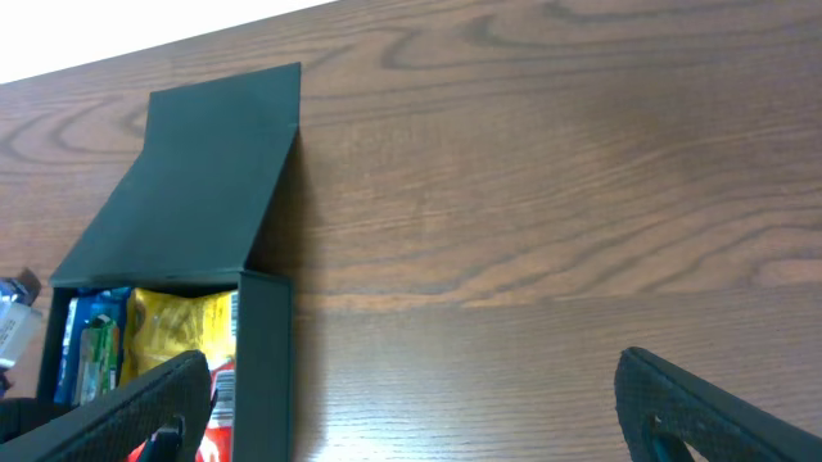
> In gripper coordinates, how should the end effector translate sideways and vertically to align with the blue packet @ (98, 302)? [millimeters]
The gripper should go 276 millimeters left and 141 millimeters down.
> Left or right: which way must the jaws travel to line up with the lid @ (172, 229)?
Easy: left.
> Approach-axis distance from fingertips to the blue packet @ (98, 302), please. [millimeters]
Something like 233 millimeters.
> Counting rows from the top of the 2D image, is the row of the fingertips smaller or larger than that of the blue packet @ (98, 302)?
The row number is larger for the fingertips.
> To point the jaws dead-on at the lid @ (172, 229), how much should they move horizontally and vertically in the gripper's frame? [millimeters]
Aligning the claw with the lid @ (172, 229) in the gripper's own frame takes 214 millimeters left and 85 millimeters down.
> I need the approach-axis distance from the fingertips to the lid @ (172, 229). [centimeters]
26.7 centimeters in the pointing direction.
